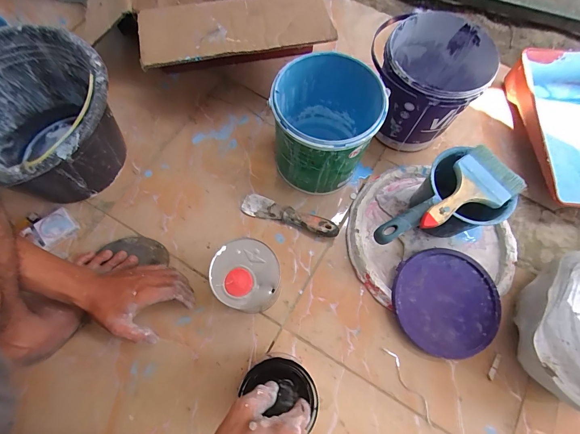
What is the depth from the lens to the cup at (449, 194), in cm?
53.2
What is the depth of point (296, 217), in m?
0.583
